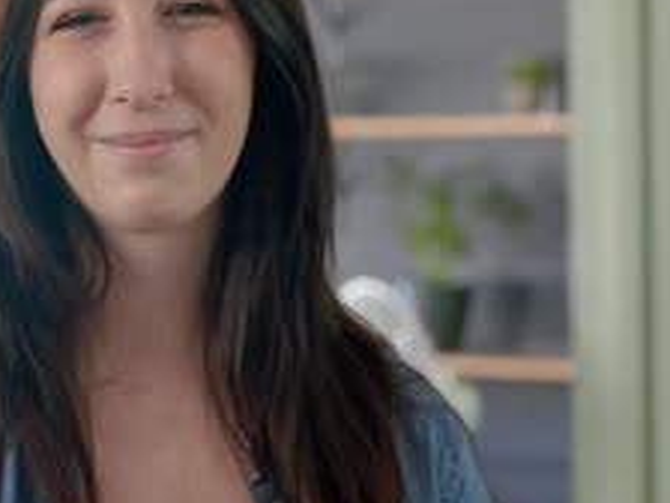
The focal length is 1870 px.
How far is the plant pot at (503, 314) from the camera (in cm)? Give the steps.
Endpoints: (500, 278), (500, 352)
Physical size ≈ 18.4 cm
Size in the image = 352 - 278 = 74 px
Distance from the camera = focal length × physical size / size in the image = 1870 × 18.4 / 74 = 465.0 cm
